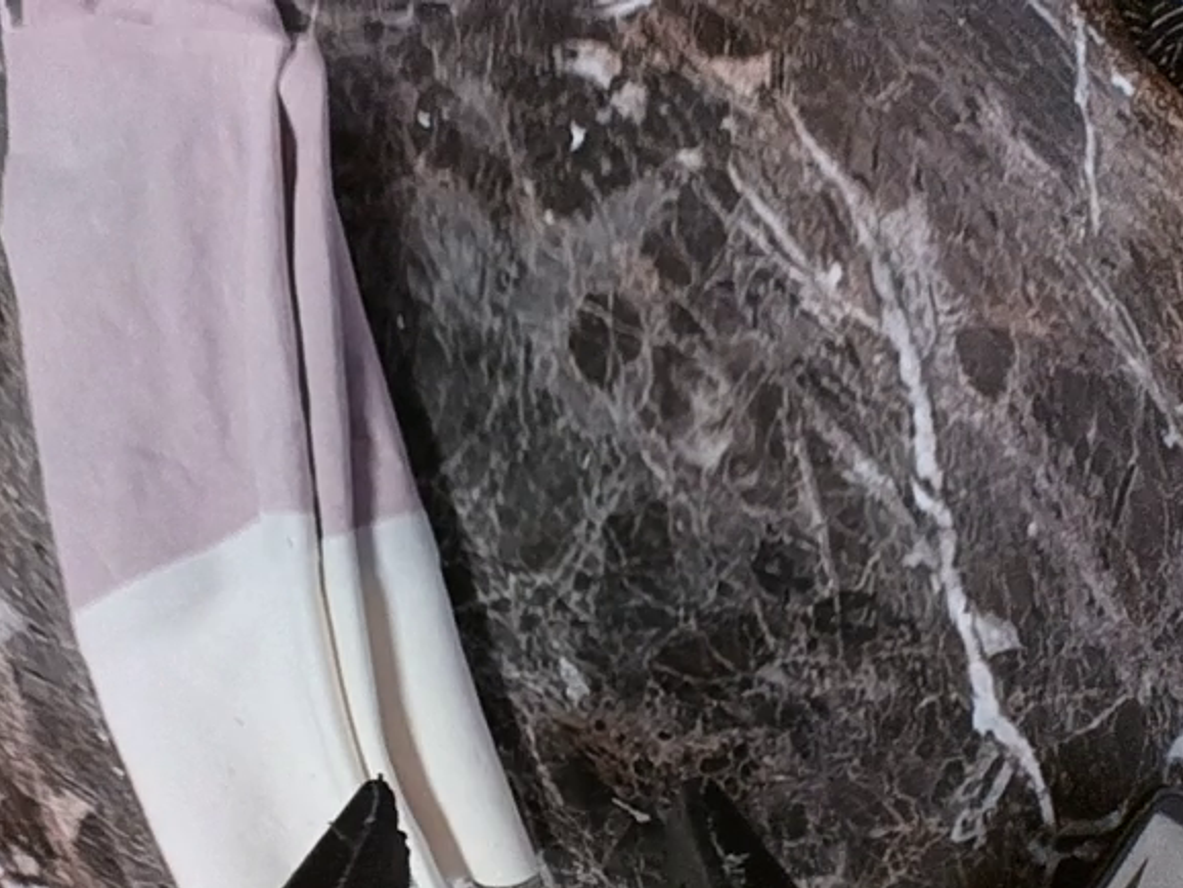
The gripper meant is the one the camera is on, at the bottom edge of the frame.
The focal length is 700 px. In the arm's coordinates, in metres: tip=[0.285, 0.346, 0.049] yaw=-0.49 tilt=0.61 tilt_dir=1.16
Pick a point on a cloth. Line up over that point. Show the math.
Cloth: at (250, 557)
Going straight down, the gripper lands at: (546, 786)
Error right in the picture: about -0.054 m
Error up in the picture: about 0.045 m
Picture right, in the arm's axes = (cos(yaw), sin(yaw)) = (cos(-0.49), sin(-0.49)) = (0.882, -0.471)
Picture up, in the arm's axes = (-sin(yaw), cos(yaw)) = (0.471, 0.882)
Move = error right * picture right + error up * picture up = -0.054 * (0.882, -0.471) + 0.045 * (0.471, 0.882) = (-0.026, 0.065) m
New position = tip + move = (0.285, 0.346) + (-0.026, 0.065) = (0.259, 0.411) m
Length of the move = sqrt((-0.026)^2 + 0.065^2) = 0.070 m
Already lined up (within 0.02 m)? 0.070 >= 0.02, so no
